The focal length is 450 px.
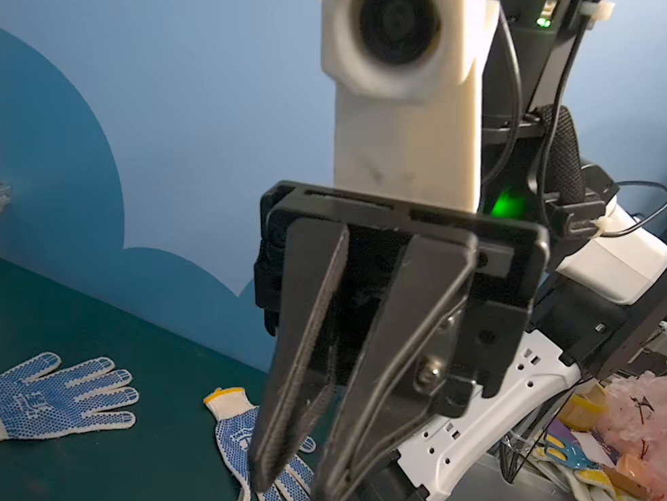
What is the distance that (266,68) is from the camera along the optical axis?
2.156 feet

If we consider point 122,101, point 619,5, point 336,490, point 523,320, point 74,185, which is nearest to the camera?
point 336,490

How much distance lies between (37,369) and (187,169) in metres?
0.344

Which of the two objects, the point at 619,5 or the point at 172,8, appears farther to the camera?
the point at 172,8

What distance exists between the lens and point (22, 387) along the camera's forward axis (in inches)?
20.95

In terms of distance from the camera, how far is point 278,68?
65.5cm

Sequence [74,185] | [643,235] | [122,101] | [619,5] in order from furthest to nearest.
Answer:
[74,185] → [122,101] → [619,5] → [643,235]

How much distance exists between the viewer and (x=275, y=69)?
0.657 m

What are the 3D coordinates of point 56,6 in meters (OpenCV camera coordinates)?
(-0.381, -0.302, 0.656)

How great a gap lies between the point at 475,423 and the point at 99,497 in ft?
1.375

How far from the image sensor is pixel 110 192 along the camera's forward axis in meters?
0.735

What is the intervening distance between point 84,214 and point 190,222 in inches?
7.26

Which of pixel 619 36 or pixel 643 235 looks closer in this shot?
pixel 643 235

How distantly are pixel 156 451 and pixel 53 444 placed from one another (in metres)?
0.121

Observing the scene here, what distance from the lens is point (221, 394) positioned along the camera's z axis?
2.146ft

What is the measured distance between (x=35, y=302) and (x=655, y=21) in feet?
2.907

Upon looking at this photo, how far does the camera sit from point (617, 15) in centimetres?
59.8

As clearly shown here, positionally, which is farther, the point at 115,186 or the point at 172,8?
the point at 115,186

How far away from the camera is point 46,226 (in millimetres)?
761

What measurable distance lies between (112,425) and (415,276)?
21.16 inches

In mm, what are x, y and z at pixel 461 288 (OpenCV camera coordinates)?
(41, 13, 153)

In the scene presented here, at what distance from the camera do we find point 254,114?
0.677 m

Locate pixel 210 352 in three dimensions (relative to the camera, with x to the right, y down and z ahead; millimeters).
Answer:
(-211, 165, 743)
